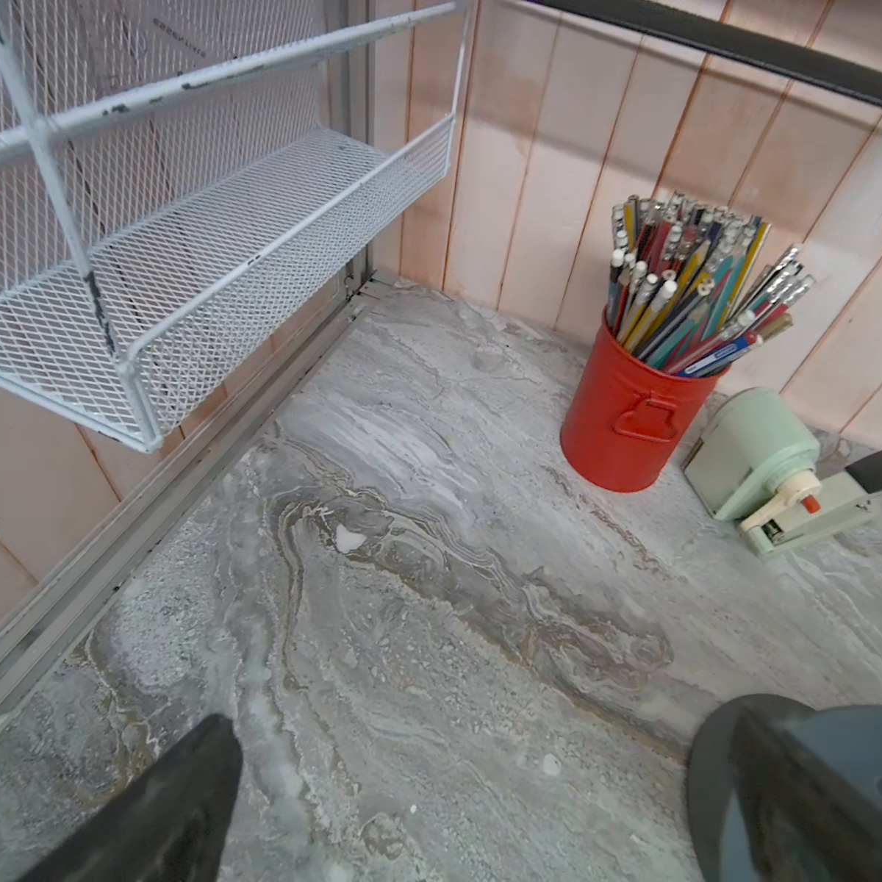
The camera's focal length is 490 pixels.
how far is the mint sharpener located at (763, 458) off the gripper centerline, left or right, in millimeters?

Right: 192mm

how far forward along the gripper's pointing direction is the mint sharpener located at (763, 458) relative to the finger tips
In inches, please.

9.4in

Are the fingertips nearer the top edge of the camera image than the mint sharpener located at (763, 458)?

No

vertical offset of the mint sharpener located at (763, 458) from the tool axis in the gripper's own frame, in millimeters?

Down: 70mm

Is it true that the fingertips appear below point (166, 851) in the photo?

No

